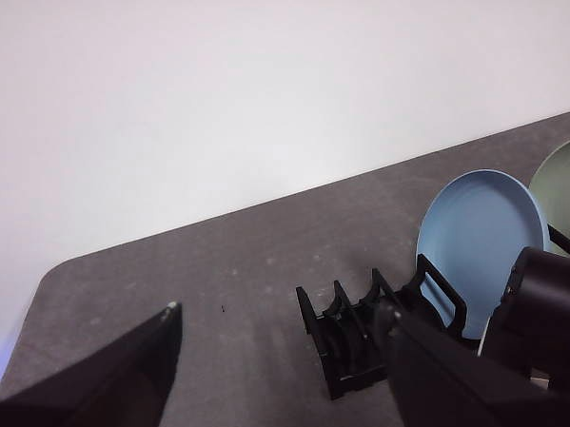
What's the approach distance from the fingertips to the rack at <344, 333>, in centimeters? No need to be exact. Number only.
36
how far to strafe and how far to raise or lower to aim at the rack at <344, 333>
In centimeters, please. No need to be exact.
8 to the right and 25 down
